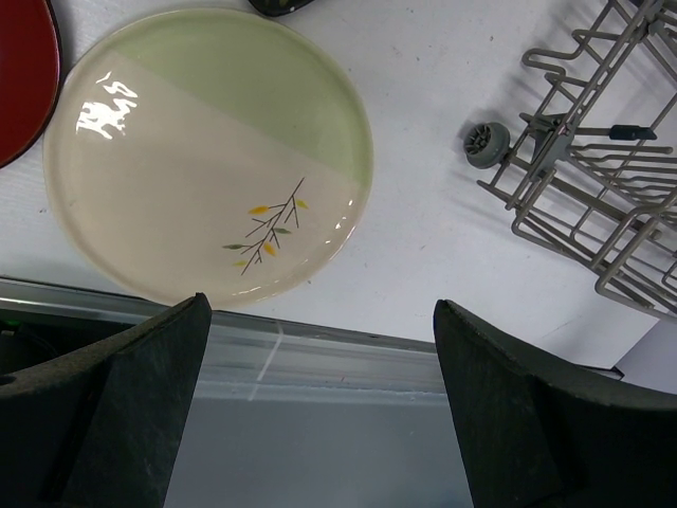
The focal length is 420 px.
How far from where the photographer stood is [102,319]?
31.2 cm

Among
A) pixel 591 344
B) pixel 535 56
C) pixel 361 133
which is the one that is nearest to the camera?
pixel 361 133

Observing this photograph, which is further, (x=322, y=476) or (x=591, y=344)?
(x=591, y=344)

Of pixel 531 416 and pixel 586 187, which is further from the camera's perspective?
pixel 586 187

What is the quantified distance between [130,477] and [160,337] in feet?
0.109

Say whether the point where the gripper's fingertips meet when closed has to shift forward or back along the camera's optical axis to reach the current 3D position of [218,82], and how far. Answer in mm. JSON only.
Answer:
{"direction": "forward", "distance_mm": 96}

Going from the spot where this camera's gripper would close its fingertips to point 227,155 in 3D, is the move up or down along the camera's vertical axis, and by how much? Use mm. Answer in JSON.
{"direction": "up", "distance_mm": 84}

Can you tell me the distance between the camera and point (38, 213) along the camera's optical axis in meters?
0.257

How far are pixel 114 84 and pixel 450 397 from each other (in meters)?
0.232

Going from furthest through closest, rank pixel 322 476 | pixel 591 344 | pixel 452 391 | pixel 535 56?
pixel 591 344 > pixel 322 476 > pixel 535 56 > pixel 452 391

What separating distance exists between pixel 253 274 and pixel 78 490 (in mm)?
256

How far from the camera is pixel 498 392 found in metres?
0.090

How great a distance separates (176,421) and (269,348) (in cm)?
27.4

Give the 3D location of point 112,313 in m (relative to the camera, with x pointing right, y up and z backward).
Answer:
(-0.170, -0.043, -0.311)

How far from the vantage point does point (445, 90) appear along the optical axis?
30.7 centimetres

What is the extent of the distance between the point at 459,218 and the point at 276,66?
0.217 meters

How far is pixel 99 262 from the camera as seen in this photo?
0.277 m

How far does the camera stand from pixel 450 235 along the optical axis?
15.50 inches

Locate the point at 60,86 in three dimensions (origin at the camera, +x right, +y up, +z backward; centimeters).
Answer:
(-14.5, 8.9, -21.4)

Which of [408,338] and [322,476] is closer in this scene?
[408,338]

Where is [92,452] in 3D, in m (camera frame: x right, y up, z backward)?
(-0.048, -0.038, -0.080)

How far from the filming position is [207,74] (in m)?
0.241

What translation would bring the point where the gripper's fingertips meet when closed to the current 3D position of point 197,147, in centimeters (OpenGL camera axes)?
(-8.3, 8.7, -11.2)

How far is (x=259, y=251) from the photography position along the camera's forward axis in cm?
32.0

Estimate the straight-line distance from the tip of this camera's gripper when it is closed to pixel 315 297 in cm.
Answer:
23.0

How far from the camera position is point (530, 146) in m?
0.326

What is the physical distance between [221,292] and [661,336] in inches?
30.01
